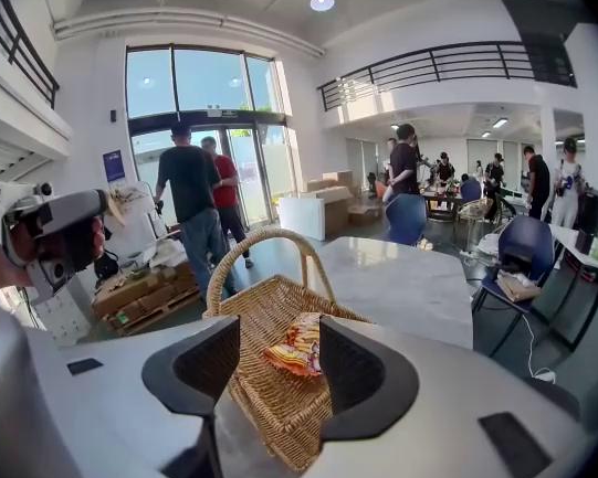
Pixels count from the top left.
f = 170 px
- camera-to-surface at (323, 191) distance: 272 centimeters
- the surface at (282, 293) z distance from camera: 29 centimeters
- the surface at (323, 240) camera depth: 282 centimeters
